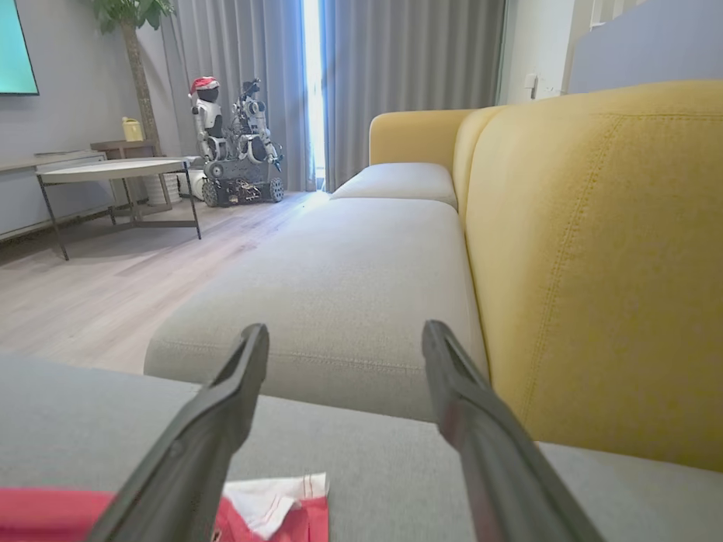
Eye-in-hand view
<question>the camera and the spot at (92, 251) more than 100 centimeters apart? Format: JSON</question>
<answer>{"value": true}</answer>
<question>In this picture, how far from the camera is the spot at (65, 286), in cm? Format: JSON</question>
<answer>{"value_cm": 166.7}</answer>
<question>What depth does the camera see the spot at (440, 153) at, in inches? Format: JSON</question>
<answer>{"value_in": 103.4}</answer>
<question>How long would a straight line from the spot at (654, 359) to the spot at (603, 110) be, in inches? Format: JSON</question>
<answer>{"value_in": 10.3}</answer>
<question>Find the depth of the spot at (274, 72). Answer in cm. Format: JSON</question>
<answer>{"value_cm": 353.0}</answer>
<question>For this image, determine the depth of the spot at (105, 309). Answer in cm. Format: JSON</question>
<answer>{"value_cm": 143.4}</answer>
